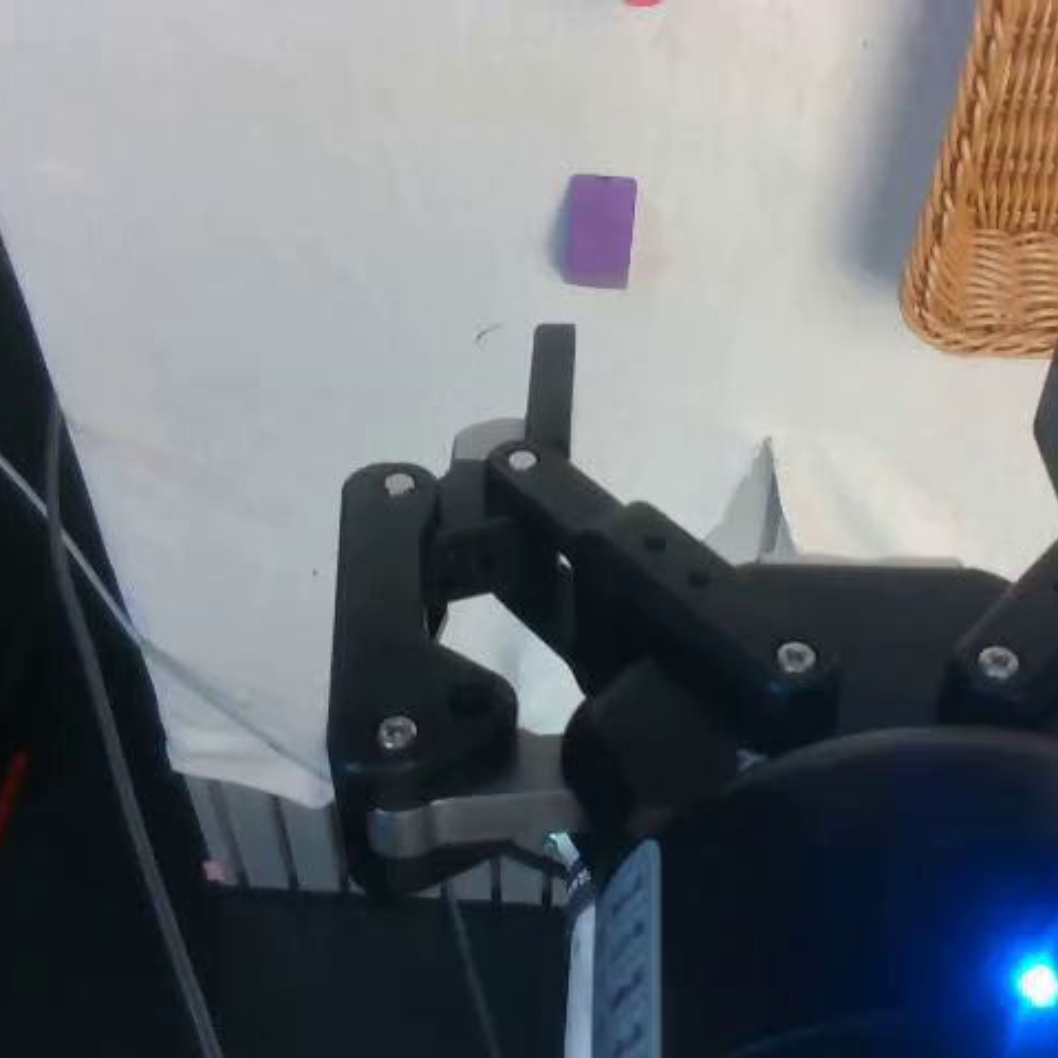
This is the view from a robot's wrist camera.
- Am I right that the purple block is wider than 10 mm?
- yep
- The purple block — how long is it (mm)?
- 46 mm, roughly.
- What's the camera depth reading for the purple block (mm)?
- Close to 586 mm.
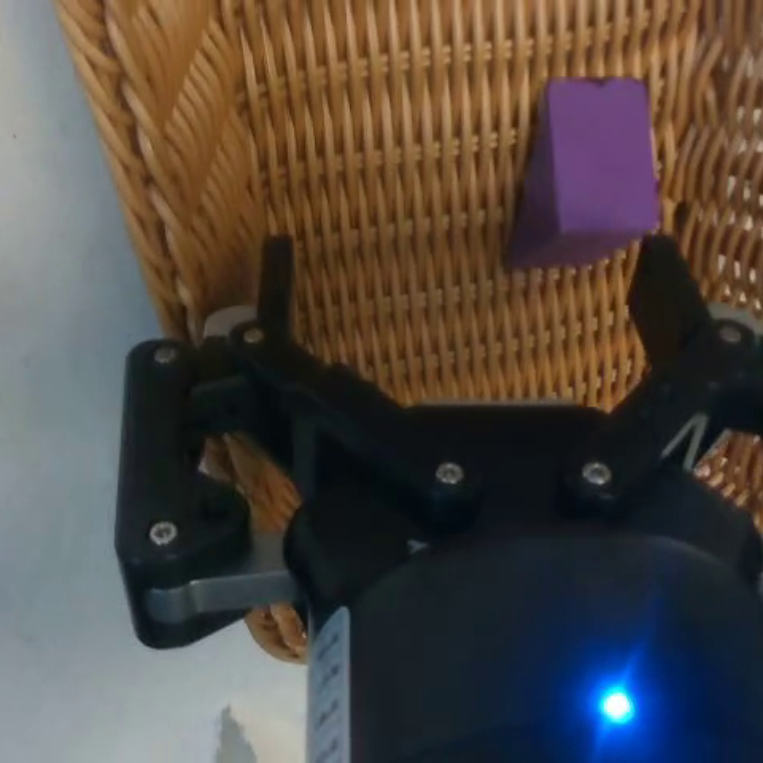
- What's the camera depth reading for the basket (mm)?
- Close to 272 mm.
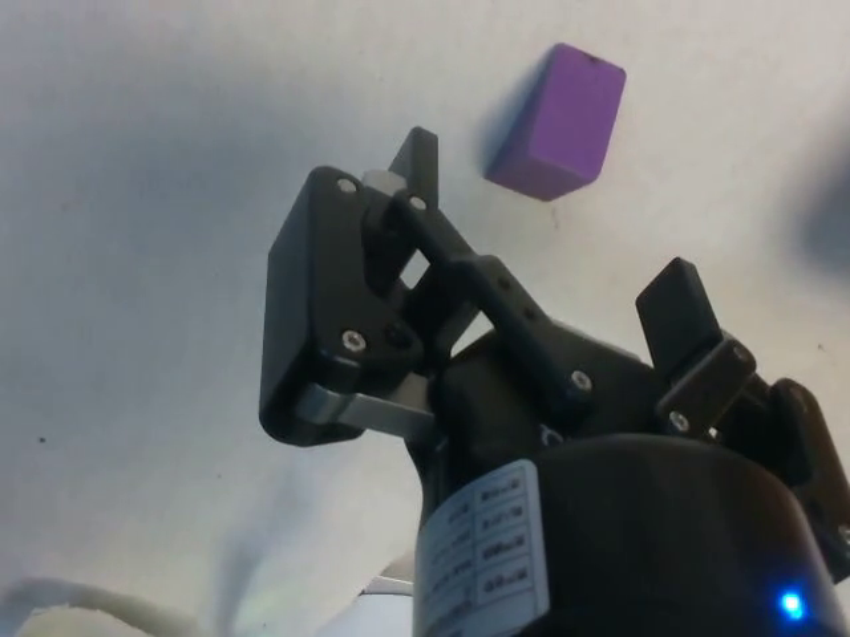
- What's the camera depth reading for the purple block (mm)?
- Close to 282 mm.
